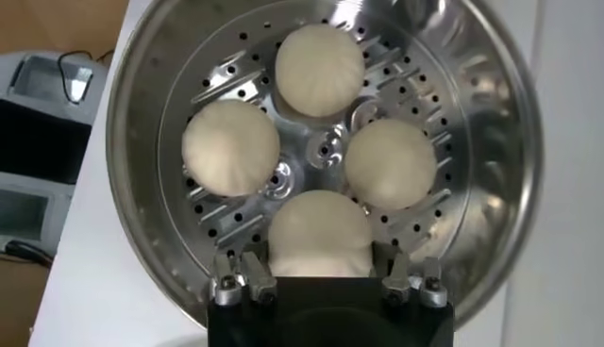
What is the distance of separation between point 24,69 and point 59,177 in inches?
14.23

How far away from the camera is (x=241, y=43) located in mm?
276

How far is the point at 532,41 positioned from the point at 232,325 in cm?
59.3

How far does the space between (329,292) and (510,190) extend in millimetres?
160

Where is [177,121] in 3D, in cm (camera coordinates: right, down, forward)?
(-10.9, -4.6, 26.2)

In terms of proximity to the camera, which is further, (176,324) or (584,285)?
(584,285)

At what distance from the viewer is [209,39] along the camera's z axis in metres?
0.27

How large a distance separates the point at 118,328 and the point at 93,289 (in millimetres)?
57

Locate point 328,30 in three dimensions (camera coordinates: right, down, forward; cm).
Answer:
(1.9, -11.6, 24.7)

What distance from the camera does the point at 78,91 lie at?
88.4cm

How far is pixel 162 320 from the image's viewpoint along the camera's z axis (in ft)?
1.25

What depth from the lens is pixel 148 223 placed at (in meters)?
0.21

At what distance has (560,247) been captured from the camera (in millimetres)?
429

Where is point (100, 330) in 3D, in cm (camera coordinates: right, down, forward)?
(-24.9, 18.9, 37.1)

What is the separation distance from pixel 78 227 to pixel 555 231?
63.6 centimetres

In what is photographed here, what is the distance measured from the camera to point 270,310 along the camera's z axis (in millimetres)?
139

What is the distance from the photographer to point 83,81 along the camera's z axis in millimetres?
891

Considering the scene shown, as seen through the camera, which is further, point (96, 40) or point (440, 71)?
point (96, 40)

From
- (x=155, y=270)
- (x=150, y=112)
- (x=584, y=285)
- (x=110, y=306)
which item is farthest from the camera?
(x=584, y=285)

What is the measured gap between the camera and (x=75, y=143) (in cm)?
82.3

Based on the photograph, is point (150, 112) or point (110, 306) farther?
point (110, 306)

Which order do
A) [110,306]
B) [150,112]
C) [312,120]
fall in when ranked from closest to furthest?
[150,112] < [312,120] < [110,306]

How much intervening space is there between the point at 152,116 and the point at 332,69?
144 millimetres
